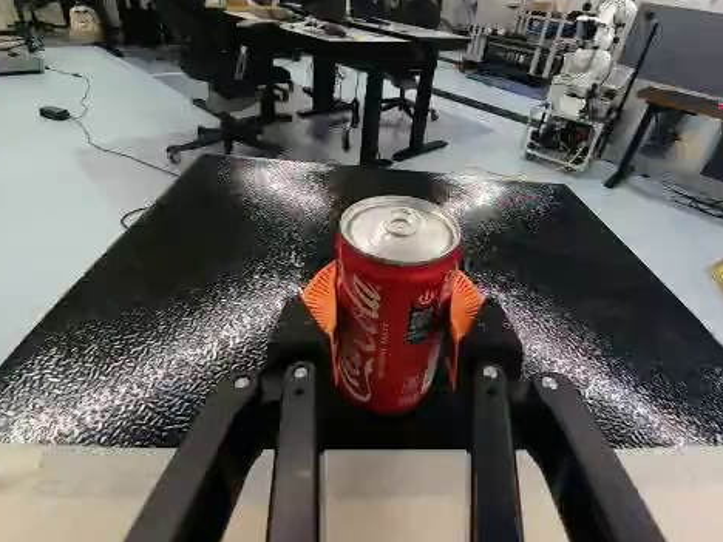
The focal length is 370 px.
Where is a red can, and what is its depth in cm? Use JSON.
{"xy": [397, 315], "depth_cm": 15.6}
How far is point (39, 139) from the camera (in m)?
2.12
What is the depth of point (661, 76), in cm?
275.5
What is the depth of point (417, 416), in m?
0.21
